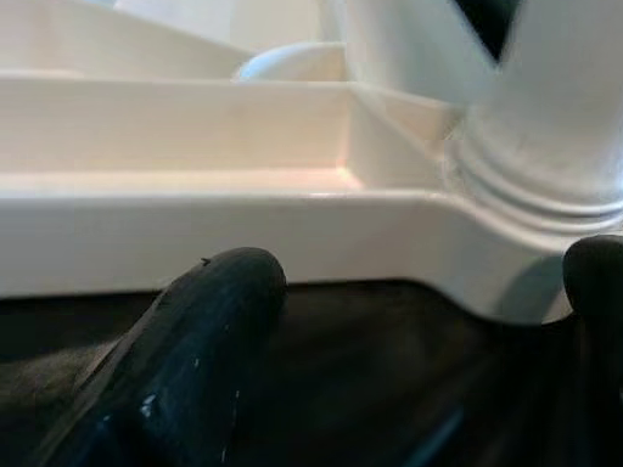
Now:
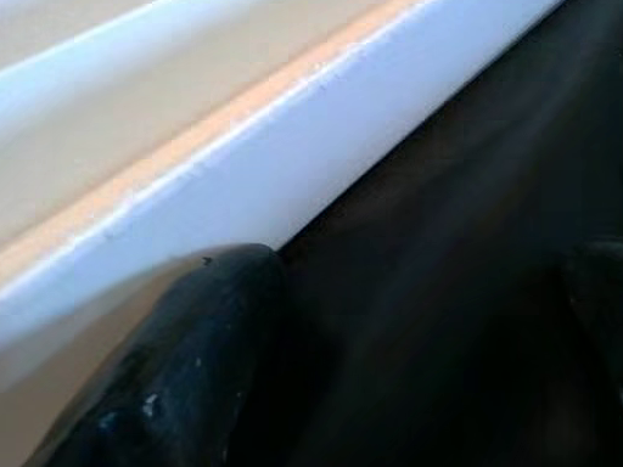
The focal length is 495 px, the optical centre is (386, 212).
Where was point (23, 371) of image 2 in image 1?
out of view
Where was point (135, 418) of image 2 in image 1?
on the gripper
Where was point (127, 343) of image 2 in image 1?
on the gripper
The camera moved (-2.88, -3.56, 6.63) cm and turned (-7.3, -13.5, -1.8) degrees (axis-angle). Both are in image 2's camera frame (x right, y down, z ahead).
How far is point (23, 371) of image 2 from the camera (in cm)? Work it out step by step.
Match in image 1: out of view, so can't triangulate
Estimated depth ≈ 7.0 cm
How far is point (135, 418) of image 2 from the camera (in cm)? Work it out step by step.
Match in image 1: it moves with the camera, so can't triangulate
Estimated depth ≈ 5.6 cm
